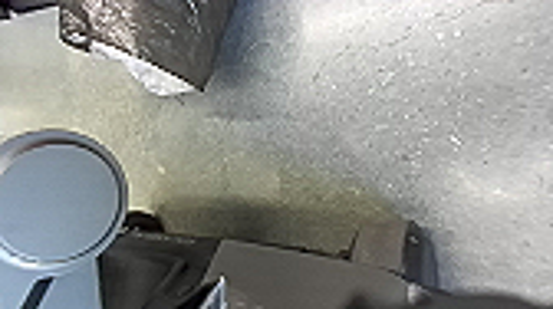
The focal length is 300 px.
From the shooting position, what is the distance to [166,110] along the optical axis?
2.182 feet

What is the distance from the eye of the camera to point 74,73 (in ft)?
2.972

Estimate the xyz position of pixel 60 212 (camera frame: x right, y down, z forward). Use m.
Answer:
(-0.210, 0.056, 0.289)

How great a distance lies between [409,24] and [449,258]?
0.977 ft

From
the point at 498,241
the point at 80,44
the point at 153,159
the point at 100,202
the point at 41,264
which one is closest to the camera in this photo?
the point at 41,264

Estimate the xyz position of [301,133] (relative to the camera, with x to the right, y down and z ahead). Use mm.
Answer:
(40, -35, 474)

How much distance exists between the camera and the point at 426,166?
37.6cm

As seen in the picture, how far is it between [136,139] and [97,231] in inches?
19.02

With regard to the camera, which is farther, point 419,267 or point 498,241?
point 498,241

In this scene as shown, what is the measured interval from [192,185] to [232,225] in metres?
0.130

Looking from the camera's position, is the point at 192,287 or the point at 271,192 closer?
the point at 192,287

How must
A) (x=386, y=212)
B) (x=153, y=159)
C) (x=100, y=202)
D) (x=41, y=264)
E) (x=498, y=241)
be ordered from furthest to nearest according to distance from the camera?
(x=153, y=159), (x=386, y=212), (x=498, y=241), (x=100, y=202), (x=41, y=264)

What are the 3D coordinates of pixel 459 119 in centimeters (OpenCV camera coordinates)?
(21.8, -4.2, 35.2)

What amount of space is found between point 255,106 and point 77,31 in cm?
27.2

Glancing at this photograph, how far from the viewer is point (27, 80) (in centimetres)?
113.6

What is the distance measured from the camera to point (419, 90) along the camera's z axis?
0.373 m

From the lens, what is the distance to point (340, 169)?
1.450 feet

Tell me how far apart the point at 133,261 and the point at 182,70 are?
0.266 m

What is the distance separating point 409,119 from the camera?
15.04 inches

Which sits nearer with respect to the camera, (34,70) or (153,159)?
(153,159)

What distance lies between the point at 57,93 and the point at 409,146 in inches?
43.52

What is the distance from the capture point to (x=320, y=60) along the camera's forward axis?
44.5 centimetres

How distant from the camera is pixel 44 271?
0.275 metres
